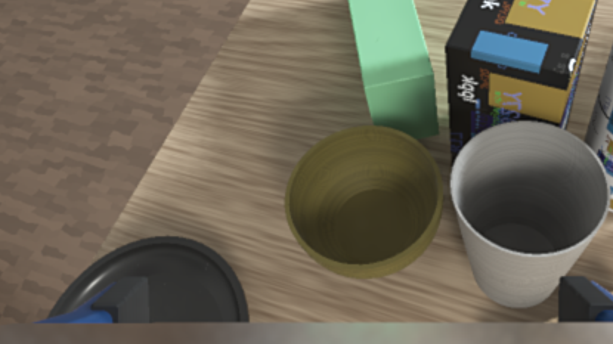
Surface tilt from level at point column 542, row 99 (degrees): 90
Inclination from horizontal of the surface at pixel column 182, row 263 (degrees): 26
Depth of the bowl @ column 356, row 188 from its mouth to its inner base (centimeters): 4.4
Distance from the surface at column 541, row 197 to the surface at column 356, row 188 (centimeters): 11.9
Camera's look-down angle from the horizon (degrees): 57
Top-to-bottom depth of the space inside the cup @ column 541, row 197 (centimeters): 9.5
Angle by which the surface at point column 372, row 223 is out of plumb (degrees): 90
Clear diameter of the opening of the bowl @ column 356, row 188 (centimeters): 8.6
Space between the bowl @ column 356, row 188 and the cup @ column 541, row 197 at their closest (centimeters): 1.4
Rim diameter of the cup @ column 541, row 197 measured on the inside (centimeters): 6.5
